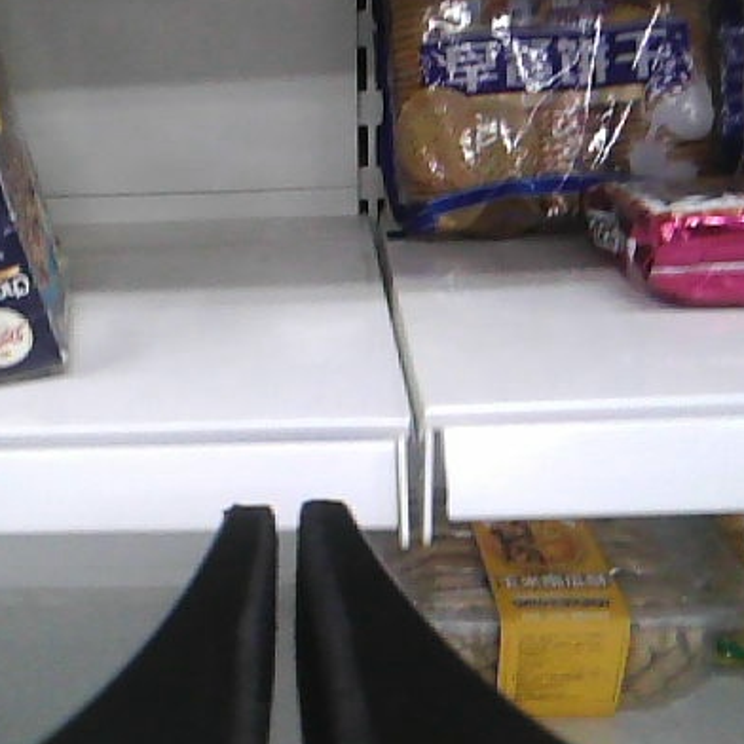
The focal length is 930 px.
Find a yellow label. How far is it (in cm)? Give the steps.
Location: (566, 619)
Edges: (502, 625), (628, 606)
Size in pixels = sqrt((628 - 502)^2 + (625 - 606)^2) = 127 px
Physical size: about 7.4 cm
Depth = focal length * physical size / size in pixels = 930 * 7.4 / 127 = 54.2 cm
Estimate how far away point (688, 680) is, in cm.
57.7
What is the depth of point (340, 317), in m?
0.42
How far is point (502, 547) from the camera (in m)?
0.60
